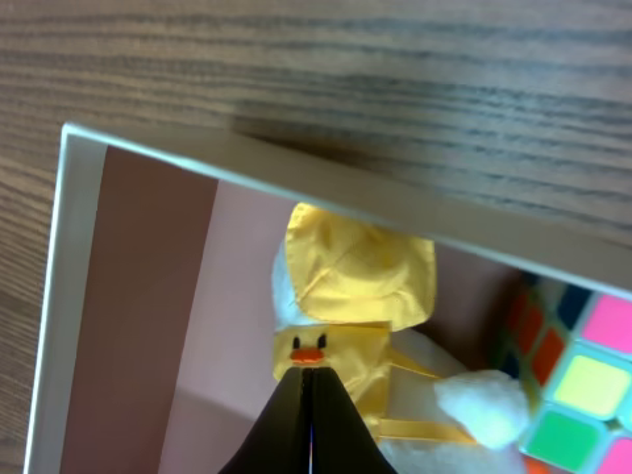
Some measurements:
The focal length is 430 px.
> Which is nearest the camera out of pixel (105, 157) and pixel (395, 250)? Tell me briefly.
Pixel (105, 157), it seems.
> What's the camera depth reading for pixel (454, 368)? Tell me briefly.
I'd say 14.9 centimeters.
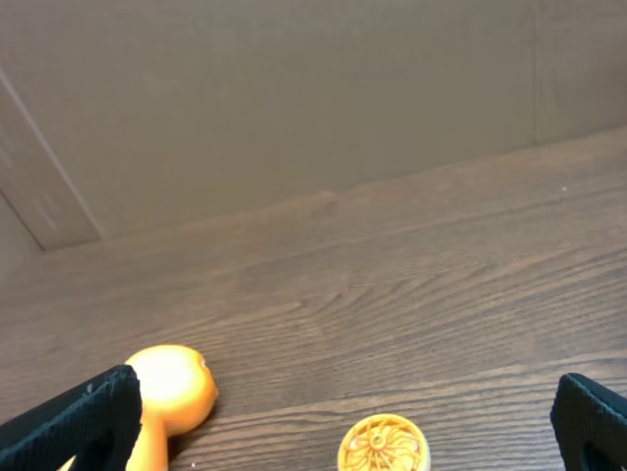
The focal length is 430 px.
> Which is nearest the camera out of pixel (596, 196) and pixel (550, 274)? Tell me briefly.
Pixel (550, 274), it seems.
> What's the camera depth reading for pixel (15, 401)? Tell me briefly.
I'd say 39.9 centimeters.
